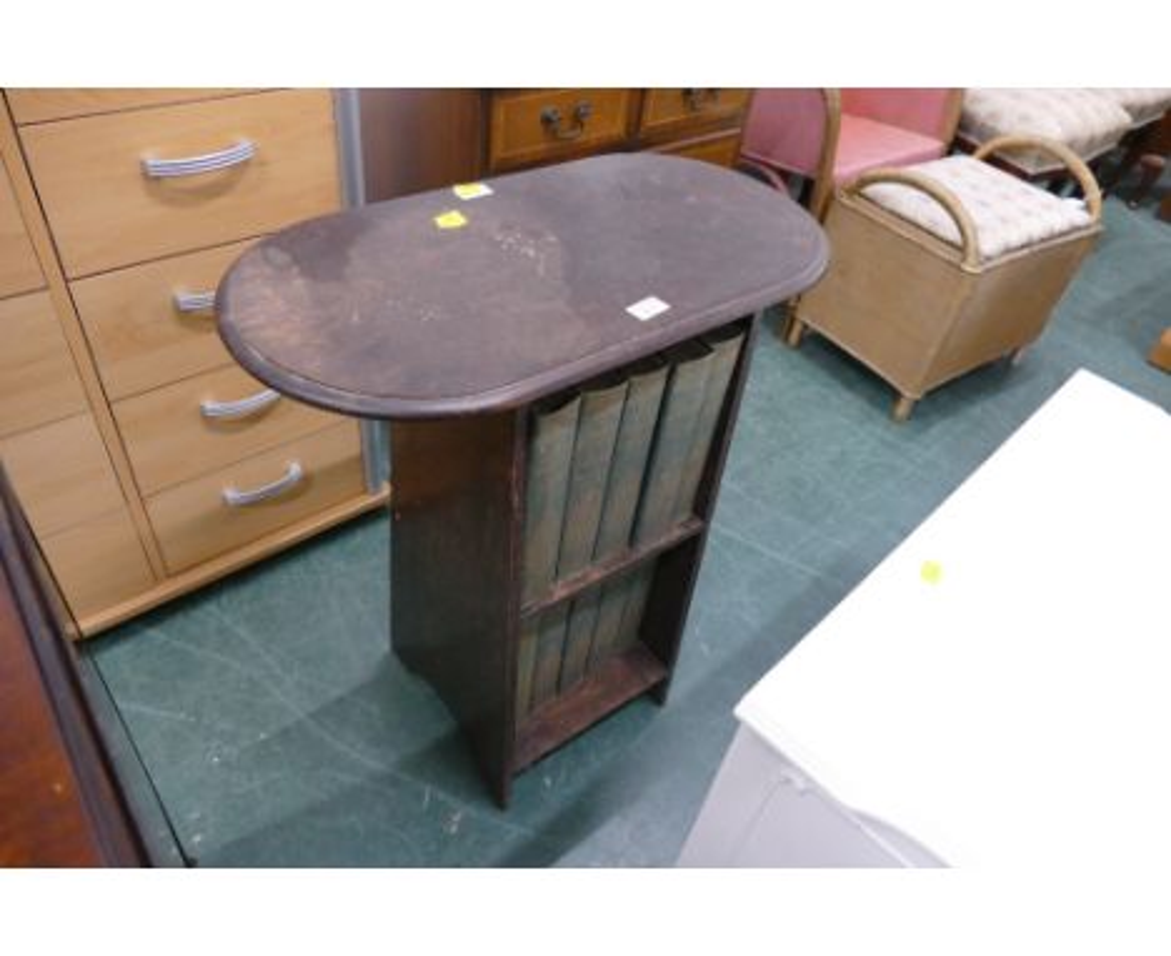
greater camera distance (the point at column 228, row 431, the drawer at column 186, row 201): point at column 228, row 431
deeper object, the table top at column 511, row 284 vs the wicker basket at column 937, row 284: wicker basket
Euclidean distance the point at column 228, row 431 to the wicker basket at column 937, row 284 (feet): 4.0
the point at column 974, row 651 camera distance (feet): 3.5
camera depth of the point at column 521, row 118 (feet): 4.9
